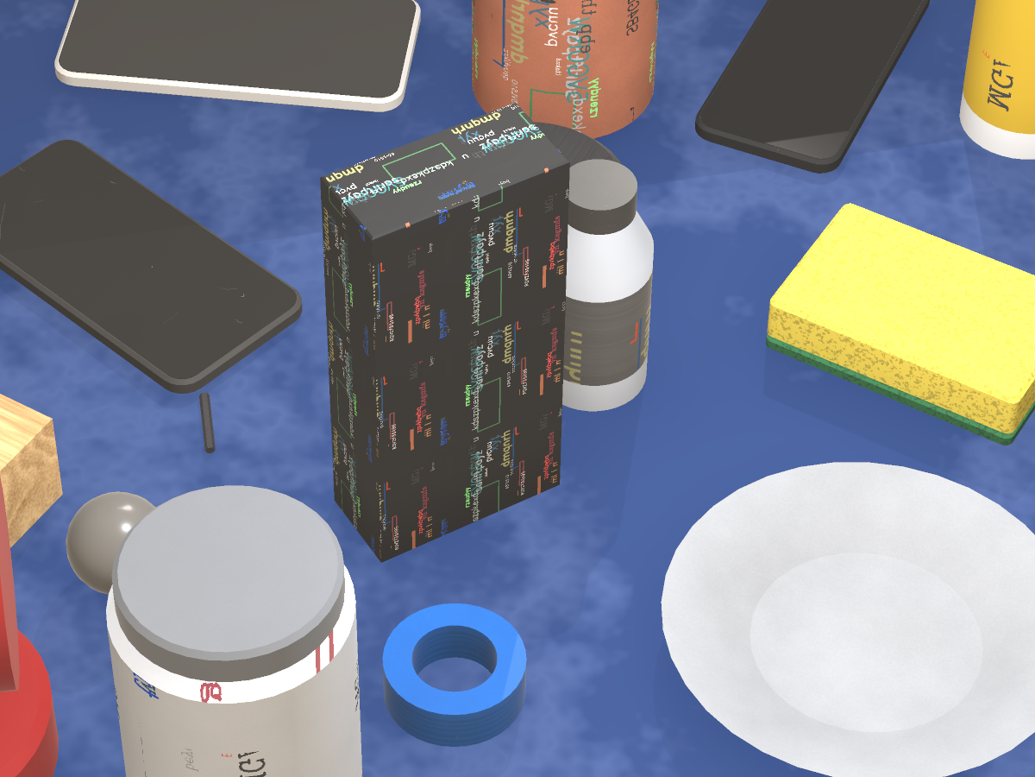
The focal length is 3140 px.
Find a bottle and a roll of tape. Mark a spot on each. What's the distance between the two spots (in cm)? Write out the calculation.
Bottle: at (605, 288), depth ≈ 124.2 cm
Roll of tape: at (454, 708), depth ≈ 115.8 cm
Difference across the image ≈ 16.7 cm
Depth difference = 124.2 - 115.8 = 8.4 cm
Distance = √(difference across the image² + depth difference²) = √(16.7² + 8.4²) = 18.7 cm
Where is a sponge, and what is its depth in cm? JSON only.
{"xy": [913, 322], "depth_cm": 129.1}
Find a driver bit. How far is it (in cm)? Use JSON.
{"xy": [207, 422], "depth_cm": 127.9}
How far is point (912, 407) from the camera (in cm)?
129.3
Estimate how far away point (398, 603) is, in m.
1.218
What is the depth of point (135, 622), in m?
1.031
